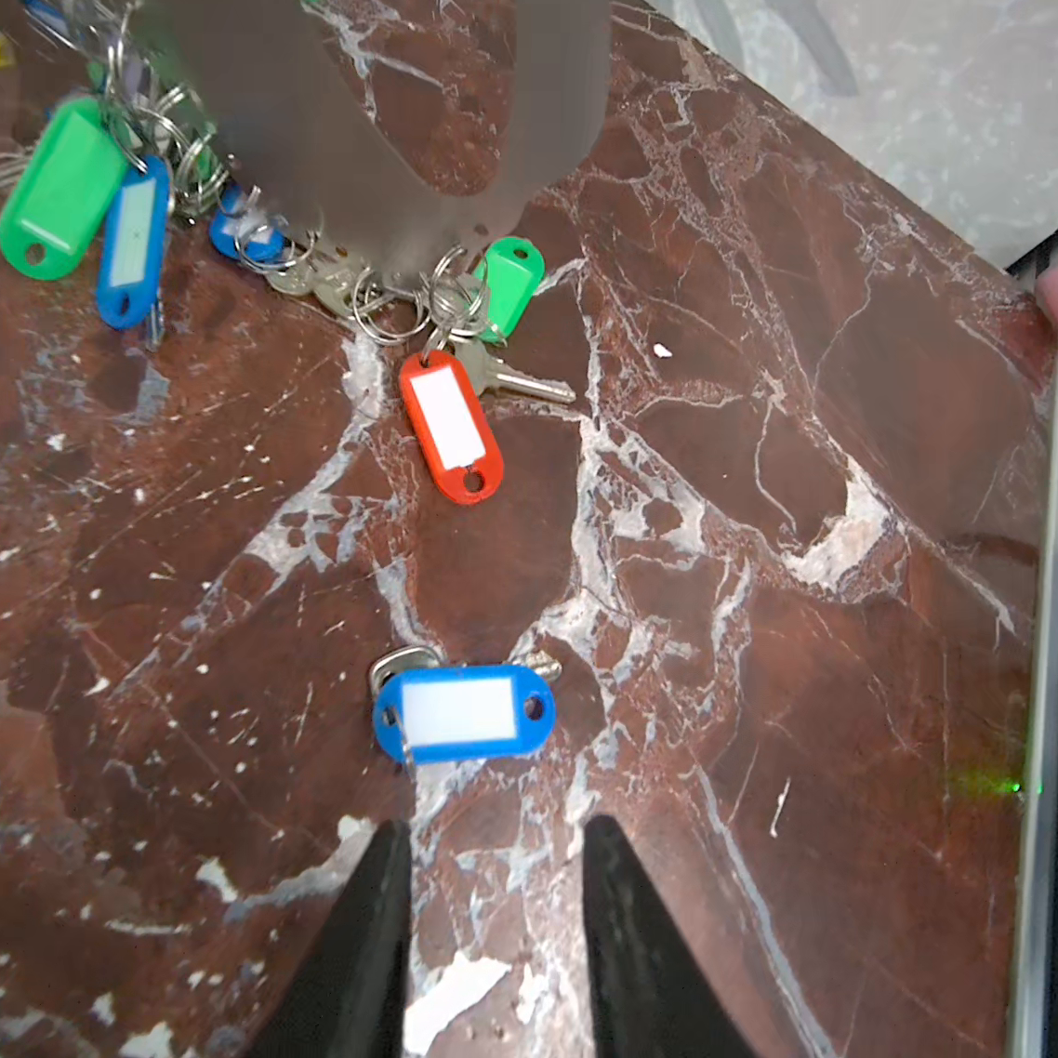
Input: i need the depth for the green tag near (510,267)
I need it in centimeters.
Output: 21.9 cm or so.
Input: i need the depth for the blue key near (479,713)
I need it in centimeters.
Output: 16.4 cm or so.
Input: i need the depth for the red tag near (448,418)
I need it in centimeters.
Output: 19.3 cm or so.
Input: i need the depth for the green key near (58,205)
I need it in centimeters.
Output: 17.4 cm or so.
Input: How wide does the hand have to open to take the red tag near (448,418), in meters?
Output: About 0.021 m.
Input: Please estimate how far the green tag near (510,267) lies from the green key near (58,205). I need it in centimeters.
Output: The distance is about 13.4 cm.
